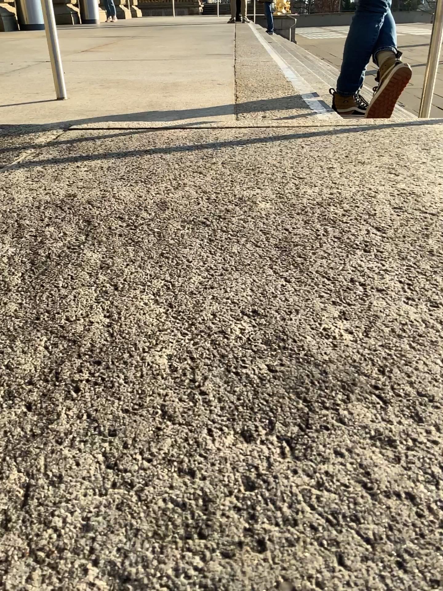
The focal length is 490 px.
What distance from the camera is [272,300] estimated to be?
551 millimetres

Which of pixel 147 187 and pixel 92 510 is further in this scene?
pixel 147 187

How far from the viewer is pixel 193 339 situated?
1.62 ft

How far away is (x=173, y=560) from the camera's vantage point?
1.01 ft

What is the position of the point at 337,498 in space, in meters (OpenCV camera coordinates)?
(0.08, 0.15, 0.34)

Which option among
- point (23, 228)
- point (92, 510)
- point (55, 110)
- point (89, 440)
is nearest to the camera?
point (92, 510)

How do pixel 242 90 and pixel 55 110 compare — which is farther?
pixel 242 90

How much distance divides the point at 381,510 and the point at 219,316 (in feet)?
0.84

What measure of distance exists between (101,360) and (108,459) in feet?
0.39

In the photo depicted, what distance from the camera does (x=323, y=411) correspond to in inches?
16.0

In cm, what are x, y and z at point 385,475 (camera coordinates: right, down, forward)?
(12, 13, 35)

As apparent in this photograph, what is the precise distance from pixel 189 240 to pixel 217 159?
1.40ft

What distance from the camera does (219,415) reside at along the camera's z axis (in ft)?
1.33

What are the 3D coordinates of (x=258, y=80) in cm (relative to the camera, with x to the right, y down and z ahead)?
(20, -108, 255)

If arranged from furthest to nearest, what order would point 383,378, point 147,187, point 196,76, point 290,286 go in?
1. point 196,76
2. point 147,187
3. point 290,286
4. point 383,378

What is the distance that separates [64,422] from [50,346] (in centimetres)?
11

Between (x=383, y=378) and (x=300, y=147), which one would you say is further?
(x=300, y=147)

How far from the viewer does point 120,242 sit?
68 centimetres

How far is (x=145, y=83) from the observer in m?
2.49

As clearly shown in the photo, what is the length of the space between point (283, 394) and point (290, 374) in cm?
3

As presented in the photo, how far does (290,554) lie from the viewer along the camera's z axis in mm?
309

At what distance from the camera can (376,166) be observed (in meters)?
0.98

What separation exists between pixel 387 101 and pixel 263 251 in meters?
1.51
